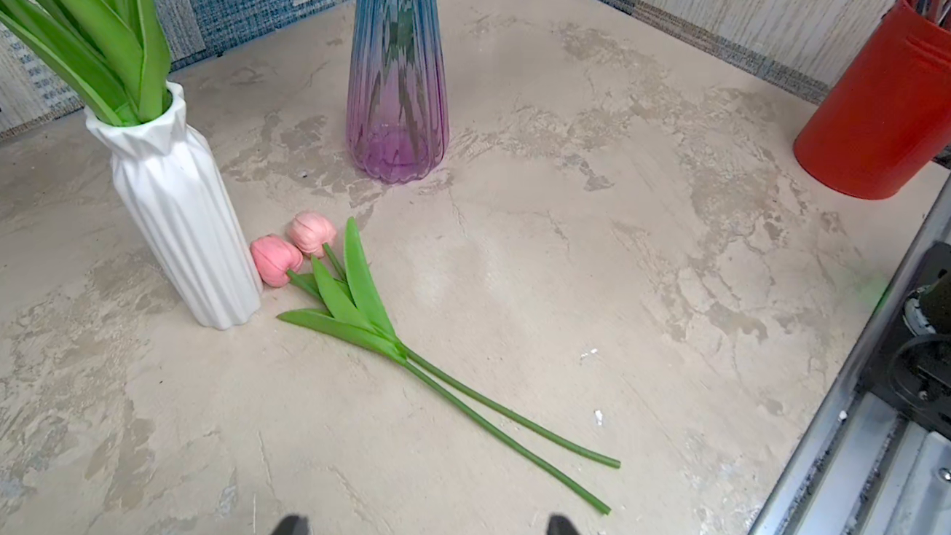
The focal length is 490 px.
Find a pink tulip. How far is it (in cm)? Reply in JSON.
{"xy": [275, 254], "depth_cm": 40.1}
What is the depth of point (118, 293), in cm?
41.6
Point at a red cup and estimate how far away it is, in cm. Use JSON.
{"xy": [921, 81], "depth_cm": 42.9}
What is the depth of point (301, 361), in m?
0.384
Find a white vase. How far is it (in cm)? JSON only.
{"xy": [169, 184], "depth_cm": 28.5}
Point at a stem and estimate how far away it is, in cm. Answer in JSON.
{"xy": [416, 372], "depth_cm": 37.0}
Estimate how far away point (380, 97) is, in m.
0.441
